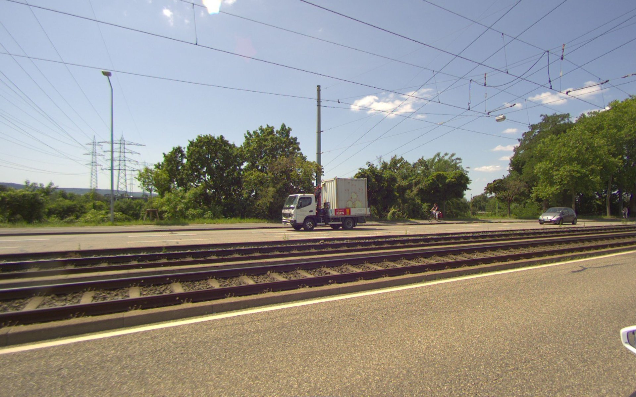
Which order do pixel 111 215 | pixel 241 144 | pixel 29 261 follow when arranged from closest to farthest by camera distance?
pixel 29 261, pixel 111 215, pixel 241 144

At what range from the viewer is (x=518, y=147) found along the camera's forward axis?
58759 millimetres

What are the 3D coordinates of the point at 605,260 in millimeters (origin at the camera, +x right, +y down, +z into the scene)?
(7474, 1504, 8564)

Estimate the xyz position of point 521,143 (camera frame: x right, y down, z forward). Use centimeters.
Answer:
(3506, -957, 5689)

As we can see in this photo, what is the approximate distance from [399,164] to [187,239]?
32801 mm

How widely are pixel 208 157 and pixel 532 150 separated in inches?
2000

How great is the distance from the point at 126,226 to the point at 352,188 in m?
13.6

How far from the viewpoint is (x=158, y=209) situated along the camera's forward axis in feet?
90.6

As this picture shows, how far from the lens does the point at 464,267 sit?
22.8 ft

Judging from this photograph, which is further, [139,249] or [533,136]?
[533,136]

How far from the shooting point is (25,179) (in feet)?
72.1

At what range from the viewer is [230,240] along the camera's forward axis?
12048 millimetres

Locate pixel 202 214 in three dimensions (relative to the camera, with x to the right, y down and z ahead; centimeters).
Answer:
(-919, 100, 2543)

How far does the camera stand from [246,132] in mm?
32445

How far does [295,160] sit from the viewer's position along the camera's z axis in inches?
1117

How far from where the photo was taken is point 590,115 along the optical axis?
4952cm

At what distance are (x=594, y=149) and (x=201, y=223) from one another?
48.9 m

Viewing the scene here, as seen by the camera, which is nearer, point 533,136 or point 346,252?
point 346,252

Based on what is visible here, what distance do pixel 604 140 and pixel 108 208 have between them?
60.2 m

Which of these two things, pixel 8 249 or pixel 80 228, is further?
pixel 80 228

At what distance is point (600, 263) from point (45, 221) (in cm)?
2585

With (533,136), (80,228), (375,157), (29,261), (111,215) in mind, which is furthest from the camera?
(533,136)

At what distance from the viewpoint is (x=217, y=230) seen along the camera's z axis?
1724cm
